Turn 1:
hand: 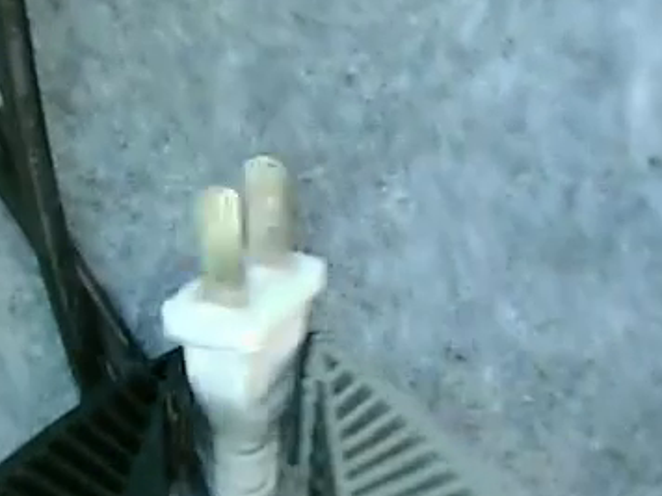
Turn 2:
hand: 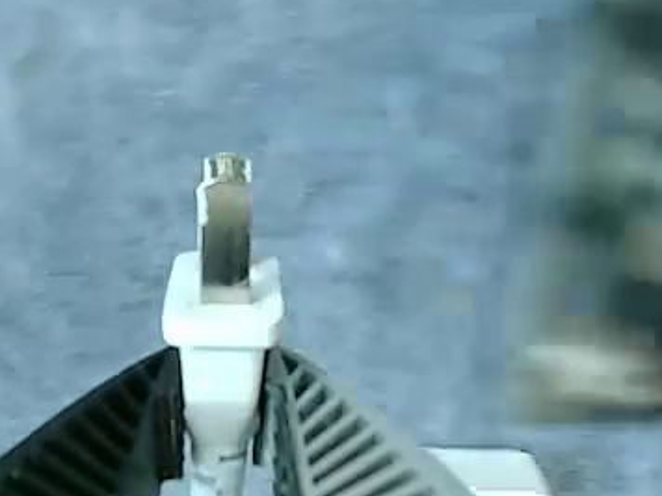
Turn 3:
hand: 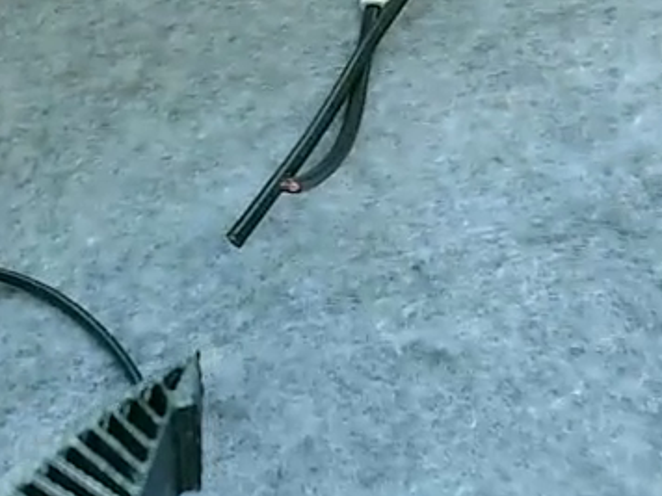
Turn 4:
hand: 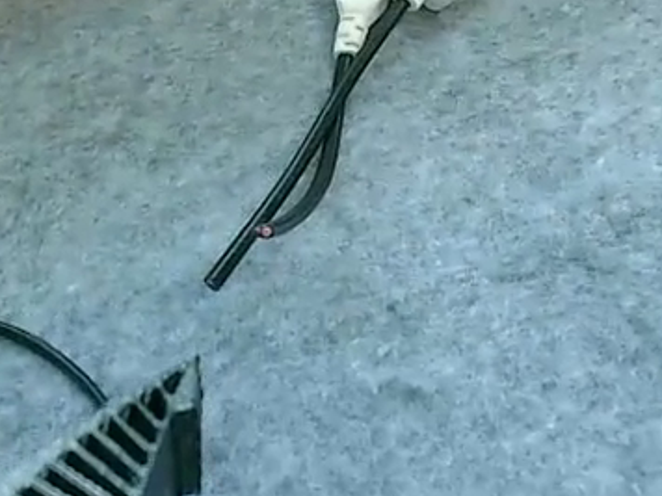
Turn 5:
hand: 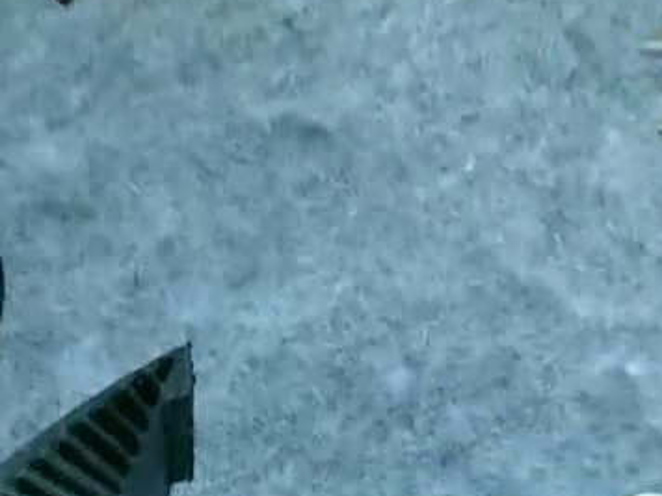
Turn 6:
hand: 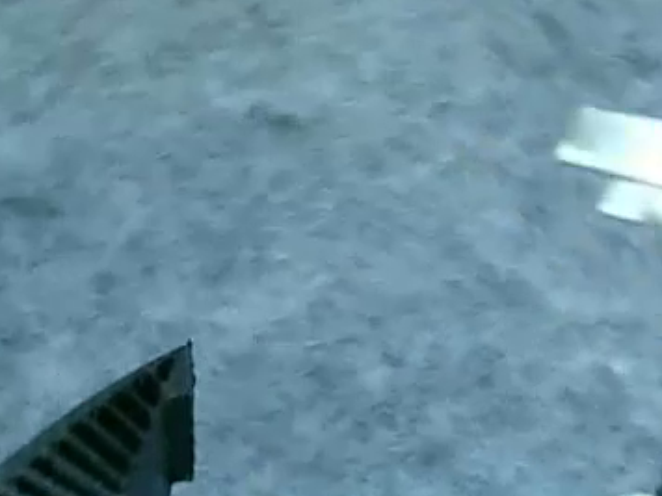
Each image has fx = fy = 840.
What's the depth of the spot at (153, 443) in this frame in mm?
About 110 millimeters.
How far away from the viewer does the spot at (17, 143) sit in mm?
About 184 millimeters.
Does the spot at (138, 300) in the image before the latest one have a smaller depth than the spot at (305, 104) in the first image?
No.
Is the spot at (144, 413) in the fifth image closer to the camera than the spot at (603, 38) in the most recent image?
Yes.
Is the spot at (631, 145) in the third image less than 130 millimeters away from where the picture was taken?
No.
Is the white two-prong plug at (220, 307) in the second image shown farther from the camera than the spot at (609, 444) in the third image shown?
No.
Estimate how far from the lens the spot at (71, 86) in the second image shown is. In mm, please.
About 170 millimeters.
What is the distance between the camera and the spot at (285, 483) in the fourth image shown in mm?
About 214 millimeters.
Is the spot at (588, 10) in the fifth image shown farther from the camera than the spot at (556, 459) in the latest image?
Yes.
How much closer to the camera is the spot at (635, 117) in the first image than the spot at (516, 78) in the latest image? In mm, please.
67 millimeters.
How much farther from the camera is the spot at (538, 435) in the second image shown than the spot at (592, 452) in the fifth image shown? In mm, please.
53 millimeters.
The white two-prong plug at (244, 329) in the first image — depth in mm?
About 107 millimeters.
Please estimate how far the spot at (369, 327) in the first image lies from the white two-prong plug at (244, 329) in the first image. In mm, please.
About 21 millimeters.
